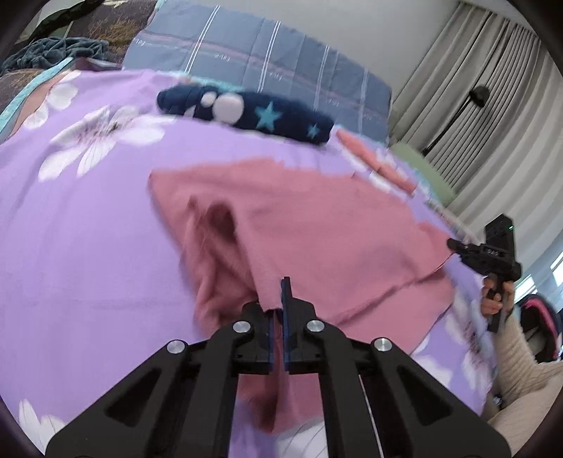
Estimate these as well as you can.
Question: how far apart pixel 149,138 and pixel 317,143
1. 32.2cm
2. 56.2cm
Answer: 1

Question: how far apart pixel 401,131 and pixel 328,59
1. 87.1cm
2. 165.4cm
Answer: 1

Question: how far apart pixel 380,57 and pixel 374,103
1. 160.9cm
2. 46.4cm
3. 299.8cm
4. 86.4cm
Answer: 2

Question: Please report the distance between the lens and pixel 401,131.
1. 262.8cm
2. 497.7cm
3. 138.8cm
Answer: 3

Question: What is the distance between the camera and pixel 374,103?
1. 109.5cm
2. 205.6cm
Answer: 1

Question: I need the depth offset of pixel 317,143 relative to pixel 178,214, please.
1. 26.3cm
2. 13.7cm
Answer: 1

Question: Camera-to-pixel 380,57 range?
1. 48.5cm
2. 229.3cm
3. 105.4cm
Answer: 3

